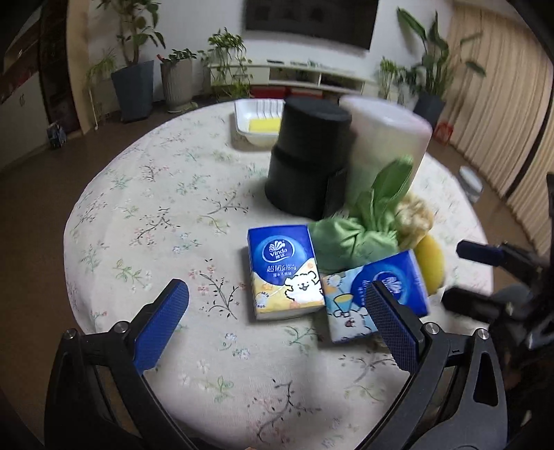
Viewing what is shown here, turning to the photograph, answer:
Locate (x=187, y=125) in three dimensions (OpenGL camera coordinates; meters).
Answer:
(-0.179, 0.195, -0.377)

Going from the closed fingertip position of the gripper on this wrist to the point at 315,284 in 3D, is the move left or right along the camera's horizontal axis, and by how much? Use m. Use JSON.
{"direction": "right", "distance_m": 0.030}

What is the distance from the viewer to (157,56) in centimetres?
114.5

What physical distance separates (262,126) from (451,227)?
35.0cm

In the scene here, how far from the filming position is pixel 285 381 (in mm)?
123

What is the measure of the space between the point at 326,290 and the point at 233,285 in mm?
77

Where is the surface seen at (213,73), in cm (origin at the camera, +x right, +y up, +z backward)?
(-50.4, 120.4, -139.3)

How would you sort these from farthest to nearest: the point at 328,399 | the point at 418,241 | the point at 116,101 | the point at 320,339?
the point at 116,101 > the point at 418,241 > the point at 320,339 > the point at 328,399

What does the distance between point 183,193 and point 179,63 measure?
1690 mm

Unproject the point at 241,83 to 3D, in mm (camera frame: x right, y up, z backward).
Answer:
(-279, 1155, -1509)

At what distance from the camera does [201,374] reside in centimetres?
12.0

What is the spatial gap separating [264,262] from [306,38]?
2311mm

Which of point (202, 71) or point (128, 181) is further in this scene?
point (202, 71)

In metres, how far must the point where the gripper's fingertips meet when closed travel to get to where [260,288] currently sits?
0.026

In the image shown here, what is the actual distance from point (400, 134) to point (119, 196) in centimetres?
34.1

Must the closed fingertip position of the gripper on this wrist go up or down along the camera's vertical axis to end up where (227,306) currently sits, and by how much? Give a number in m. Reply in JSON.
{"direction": "down", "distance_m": 0.034}

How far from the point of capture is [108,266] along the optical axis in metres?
0.162

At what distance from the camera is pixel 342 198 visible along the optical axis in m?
0.240

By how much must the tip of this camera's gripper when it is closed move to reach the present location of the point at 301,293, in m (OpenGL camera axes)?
(0.019, -0.017, -0.018)

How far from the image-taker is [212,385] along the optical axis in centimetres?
11.5

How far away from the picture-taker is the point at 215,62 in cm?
138.9

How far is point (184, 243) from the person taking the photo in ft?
0.640

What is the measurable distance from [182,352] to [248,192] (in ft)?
0.616

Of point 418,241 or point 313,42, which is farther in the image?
point 313,42

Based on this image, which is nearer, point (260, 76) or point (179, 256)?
point (179, 256)

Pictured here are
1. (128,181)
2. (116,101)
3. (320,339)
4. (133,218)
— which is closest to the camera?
(320,339)

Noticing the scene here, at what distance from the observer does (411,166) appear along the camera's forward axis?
151 mm
